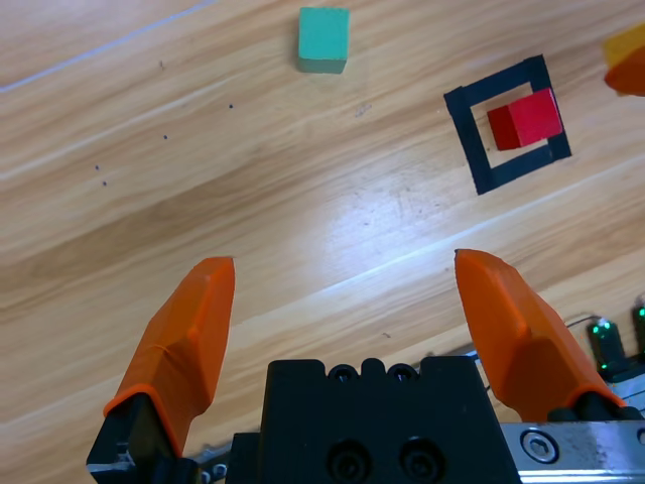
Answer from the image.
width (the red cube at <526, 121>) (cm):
3.8
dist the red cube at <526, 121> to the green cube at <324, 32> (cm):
18.8
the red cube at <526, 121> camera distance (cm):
34.0
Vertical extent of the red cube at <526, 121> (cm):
4.2
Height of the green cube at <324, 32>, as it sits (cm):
4.0
